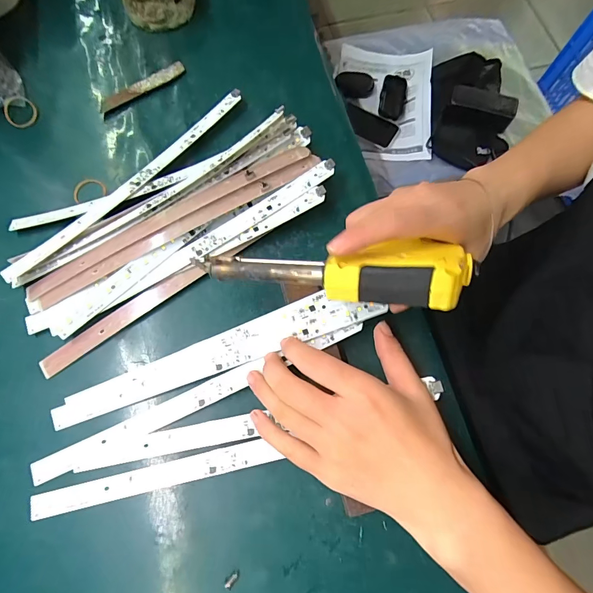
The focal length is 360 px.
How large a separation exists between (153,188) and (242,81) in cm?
15.5

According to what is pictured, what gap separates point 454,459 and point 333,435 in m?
0.072

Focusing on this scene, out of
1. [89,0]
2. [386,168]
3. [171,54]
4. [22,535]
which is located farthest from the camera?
[386,168]

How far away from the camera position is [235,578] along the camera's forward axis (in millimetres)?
252

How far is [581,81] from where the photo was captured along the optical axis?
1.100ft

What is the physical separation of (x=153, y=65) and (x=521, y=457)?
0.572m

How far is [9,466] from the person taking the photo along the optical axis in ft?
0.884

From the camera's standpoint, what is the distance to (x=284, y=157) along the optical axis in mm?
338

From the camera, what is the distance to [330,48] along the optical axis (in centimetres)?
90.3

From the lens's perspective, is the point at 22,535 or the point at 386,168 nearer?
the point at 22,535

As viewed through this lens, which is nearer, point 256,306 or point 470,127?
point 256,306

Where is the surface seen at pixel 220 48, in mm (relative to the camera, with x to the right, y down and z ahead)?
(-93, -295, 434)

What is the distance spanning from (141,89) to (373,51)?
2.455 ft

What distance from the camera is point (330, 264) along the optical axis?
235 mm

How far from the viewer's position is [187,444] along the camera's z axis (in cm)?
27.4

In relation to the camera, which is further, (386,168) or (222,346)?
(386,168)

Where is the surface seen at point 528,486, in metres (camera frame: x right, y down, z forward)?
(0.227, 0.188, 0.367)

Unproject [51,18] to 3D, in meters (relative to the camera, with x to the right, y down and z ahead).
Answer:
(-0.316, -0.355, 0.453)

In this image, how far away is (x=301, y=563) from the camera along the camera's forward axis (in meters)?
0.259

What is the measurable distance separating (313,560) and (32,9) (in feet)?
2.257

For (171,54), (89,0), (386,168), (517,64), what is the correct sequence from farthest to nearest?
1. (517,64)
2. (386,168)
3. (89,0)
4. (171,54)

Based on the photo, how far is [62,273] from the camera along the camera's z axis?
313 millimetres

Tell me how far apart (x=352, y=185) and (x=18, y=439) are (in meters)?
0.369
